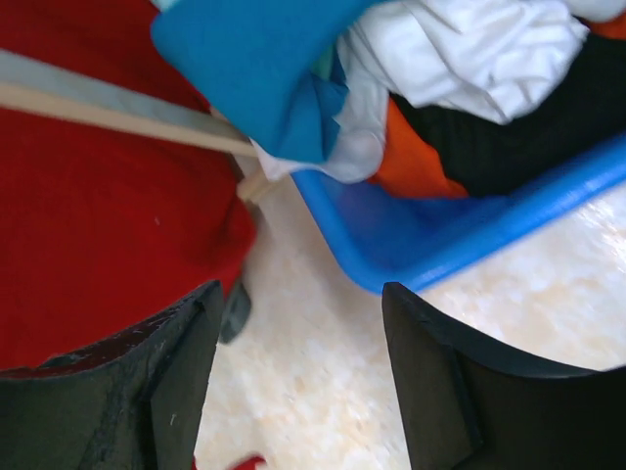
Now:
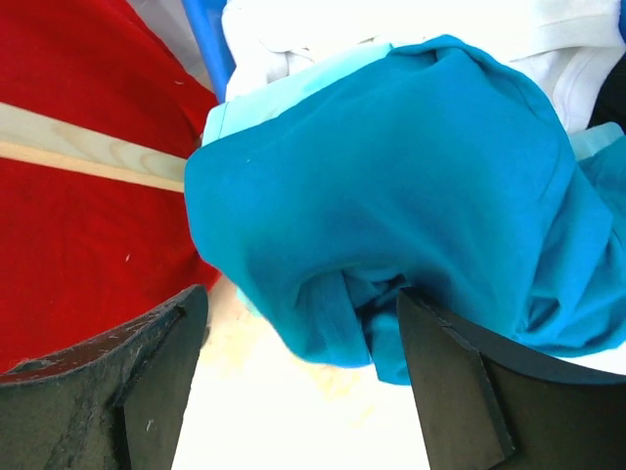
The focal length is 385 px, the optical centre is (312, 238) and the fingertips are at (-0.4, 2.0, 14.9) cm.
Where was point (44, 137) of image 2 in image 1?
[49, 84]
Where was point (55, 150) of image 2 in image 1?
[62, 96]
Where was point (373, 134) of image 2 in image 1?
out of view
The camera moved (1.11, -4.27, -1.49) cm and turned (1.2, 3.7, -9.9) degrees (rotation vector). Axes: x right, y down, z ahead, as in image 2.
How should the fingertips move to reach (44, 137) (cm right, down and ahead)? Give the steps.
Match in image 1: (49, 84)
Lens distortion: small
Corrected for the turn = (49, 84) rotated by (-1.2, -3.7, 9.9) degrees = (45, 40)
Disparity in y = 40 - 137 = -97 px
Pixels from centre = 40 - 238 = -198 px
Depth = (focal length × move down - pixels from centre × move ahead) / disparity = (385 × (-4.27) - (-198) × (-1.49)) / (-97) = (-1643.95 - 295.02) / (-97) = -1938.97 / (-97) = 20.0 cm
Right of the camera ≈ -14.2 cm
Down from the camera ≈ -5.3 cm
Offset = (right, down, depth) - fingertips = (-14.2, -5.3, 20.0) - (-0.4, 2.0, 14.9) = (-13.8, -7.3, 5.1) cm
Would the fingertips close on that exact spot? no
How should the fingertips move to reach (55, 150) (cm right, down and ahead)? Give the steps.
Match in image 1: (62, 96)
Lens distortion: small
Corrected for the turn = (62, 96) rotated by (-1.2, -3.7, 9.9) degrees = (57, 55)
Disparity in y = 55 - 150 = -95 px
Pixels from centre = 55 - 238 = -183 px
Depth = (focal length × move down - pixels from centre × move ahead) / disparity = (385 × (-4.27) - (-183) × (-1.49)) / (-95) = (-1643.95 - 272.67) / (-95) = -1916.62 / (-95) = 20.2 cm
Right of the camera ≈ -13.8 cm
Down from the camera ≈ -4.7 cm
Offset = (right, down, depth) - fingertips = (-13.8, -4.7, 20.2) - (-0.4, 2.0, 14.9) = (-13.4, -6.7, 5.3) cm
Would the fingertips close on that exact spot? no
